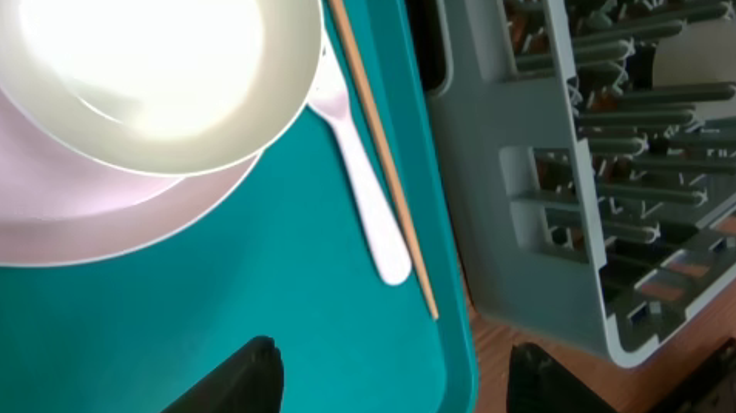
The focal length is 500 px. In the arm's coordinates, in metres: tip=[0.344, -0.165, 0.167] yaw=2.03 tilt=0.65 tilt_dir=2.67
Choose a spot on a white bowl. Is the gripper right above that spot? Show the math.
White bowl: pixel (153, 119)
Going straight down, the gripper lands at: (206, 225)
Gap right in the picture ≈ -0.023 m
Gap up in the picture ≈ 0.050 m
Picture right, in the arm's axes = (cos(yaw), sin(yaw)) = (cos(2.03), sin(2.03)) = (-0.443, 0.896)
Picture up, in the arm's axes = (-sin(yaw), cos(yaw)) = (-0.896, -0.443)
Move = gap right × picture right + gap up × picture up = -0.023 × (-0.443, 0.896) + 0.050 × (-0.896, -0.443) = (-0.035, -0.043) m
New position = tip + move = (0.344, -0.165) + (-0.035, -0.043) = (0.309, -0.208) m
Distance to move = √((-0.035)² + (-0.043)²) = 0.055 m
Lined up (within 0.02 m)? 0.055 ≥ 0.02, so no
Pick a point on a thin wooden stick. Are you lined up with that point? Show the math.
Thin wooden stick: pixel (355, 62)
Going straight down, the gripper lands at: (206, 225)
Gap right in the picture ≈ 0.077 m
Gap up in the picture ≈ 0.084 m
Picture right, in the arm's axes = (cos(yaw), sin(yaw)) = (cos(2.03), sin(2.03)) = (-0.443, 0.896)
Picture up, in the arm's axes = (-sin(yaw), cos(yaw)) = (-0.896, -0.443)
Move = gap right × picture right + gap up × picture up = 0.077 × (-0.443, 0.896) + 0.084 × (-0.896, -0.443) = (-0.109, 0.032) m
New position = tip + move = (0.344, -0.165) + (-0.109, 0.032) = (0.235, -0.133) m
Distance to move = √((-0.109)² + 0.032²) = 0.114 m
Lined up (within 0.02 m)? 0.114 ≥ 0.02, so no
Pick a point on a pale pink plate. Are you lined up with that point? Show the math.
Pale pink plate: pixel (13, 204)
Going straight down, the gripper lands at: (206, 225)
Gap right in the picture ≈ -0.075 m
Gap up in the picture ≈ 0.015 m
Picture right, in the arm's axes = (cos(yaw), sin(yaw)) = (cos(2.03), sin(2.03)) = (-0.443, 0.896)
Picture up, in the arm's axes = (-sin(yaw), cos(yaw)) = (-0.896, -0.443)
Move = gap right × picture right + gap up × picture up = -0.075 × (-0.443, 0.896) + 0.015 × (-0.896, -0.443) = (0.020, -0.074) m
New position = tip + move = (0.344, -0.165) + (0.020, -0.074) = (0.364, -0.239) m
Distance to move = √(0.020² + (-0.074)²) = 0.077 m
Lined up (within 0.02 m)? 0.077 ≥ 0.02, so no
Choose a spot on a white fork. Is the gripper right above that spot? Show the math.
White fork: pixel (327, 96)
Going straight down, the gripper lands at: (206, 225)
Gap right in the picture ≈ 0.060 m
Gap up in the picture ≈ 0.064 m
Picture right, in the arm's axes = (cos(yaw), sin(yaw)) = (cos(2.03), sin(2.03)) = (-0.443, 0.896)
Picture up, in the arm's axes = (-sin(yaw), cos(yaw)) = (-0.896, -0.443)
Move = gap right × picture right + gap up × picture up = 0.060 × (-0.443, 0.896) + 0.064 × (-0.896, -0.443) = (-0.084, 0.025) m
New position = tip + move = (0.344, -0.165) + (-0.084, 0.025) = (0.260, -0.140) m
Distance to move = √((-0.084)² + 0.025²) = 0.088 m
Lined up (within 0.02 m)? 0.088 ≥ 0.02, so no
